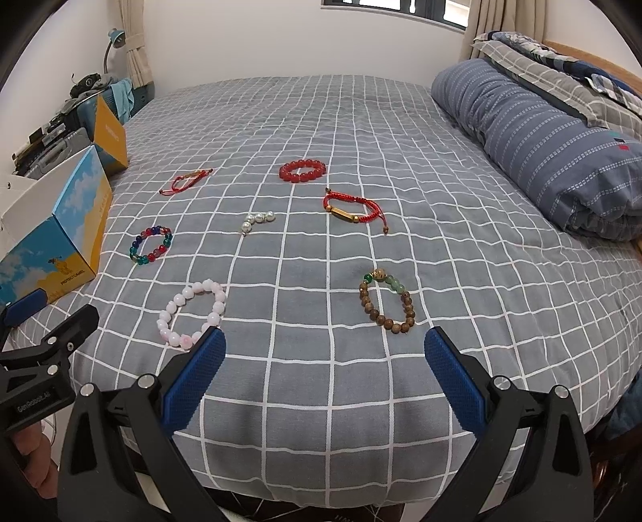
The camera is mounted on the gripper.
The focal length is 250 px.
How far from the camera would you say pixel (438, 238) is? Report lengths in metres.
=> 0.279 metres
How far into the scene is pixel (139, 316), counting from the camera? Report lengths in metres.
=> 0.192 metres
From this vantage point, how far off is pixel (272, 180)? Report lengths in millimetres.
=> 355 millimetres
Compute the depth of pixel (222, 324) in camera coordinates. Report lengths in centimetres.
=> 19.7 centimetres
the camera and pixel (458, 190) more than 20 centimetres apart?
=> yes
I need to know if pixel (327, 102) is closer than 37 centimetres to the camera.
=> no
